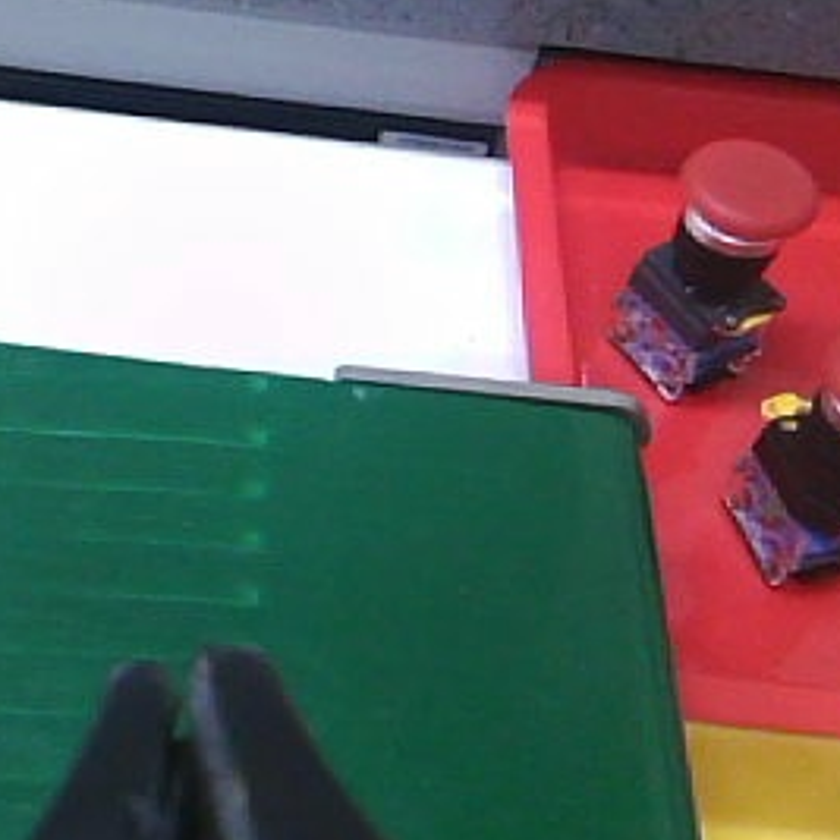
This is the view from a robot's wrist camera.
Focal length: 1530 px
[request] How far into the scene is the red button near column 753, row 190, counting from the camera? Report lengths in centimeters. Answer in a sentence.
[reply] Relative to the camera, the red button near column 753, row 190 sits at a depth of 43.1 centimeters.
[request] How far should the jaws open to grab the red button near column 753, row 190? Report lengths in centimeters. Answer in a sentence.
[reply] Side to side, the width of the red button near column 753, row 190 is about 3.7 centimeters.
